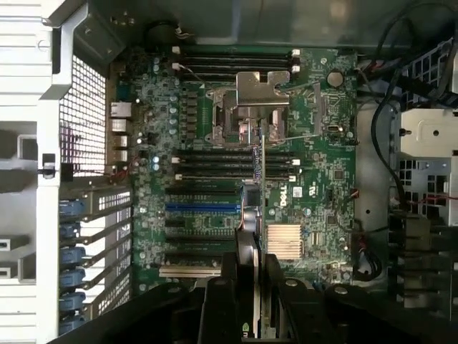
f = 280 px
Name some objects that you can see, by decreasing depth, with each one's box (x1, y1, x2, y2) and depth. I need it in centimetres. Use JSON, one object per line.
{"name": "black cable", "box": [356, 90, 384, 103], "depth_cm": 36.4}
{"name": "green motherboard", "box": [117, 46, 357, 294], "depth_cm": 35.7}
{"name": "black cable", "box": [353, 248, 383, 282], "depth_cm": 35.6}
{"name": "black cable", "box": [142, 19, 180, 47], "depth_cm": 31.6}
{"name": "black cable", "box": [371, 69, 407, 209], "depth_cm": 31.3}
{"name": "black cable", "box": [368, 1, 456, 68], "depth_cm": 27.4}

